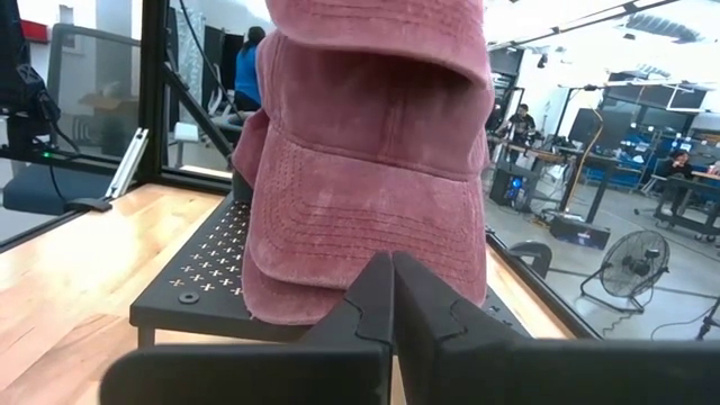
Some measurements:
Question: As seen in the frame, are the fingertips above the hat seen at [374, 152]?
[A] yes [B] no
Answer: B

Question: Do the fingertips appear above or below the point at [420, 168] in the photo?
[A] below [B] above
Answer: A

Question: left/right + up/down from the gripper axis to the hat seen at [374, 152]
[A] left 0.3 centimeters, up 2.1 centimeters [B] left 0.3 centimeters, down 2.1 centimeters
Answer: A

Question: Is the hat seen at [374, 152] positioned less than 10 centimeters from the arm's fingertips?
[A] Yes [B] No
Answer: A

